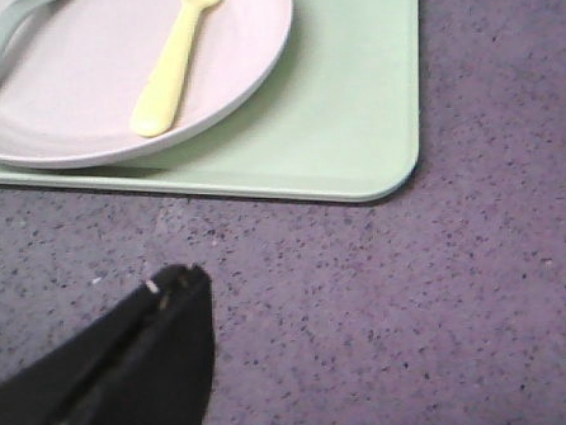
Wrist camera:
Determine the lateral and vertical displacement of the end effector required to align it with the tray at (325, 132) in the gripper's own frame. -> 34 mm to the left and 53 mm down
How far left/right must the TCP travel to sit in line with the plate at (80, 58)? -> 185 mm to the left
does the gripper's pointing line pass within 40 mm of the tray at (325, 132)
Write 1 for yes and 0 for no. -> 0
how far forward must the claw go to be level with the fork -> 233 mm
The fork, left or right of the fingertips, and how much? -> 129 mm to the left
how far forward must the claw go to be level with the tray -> 234 mm
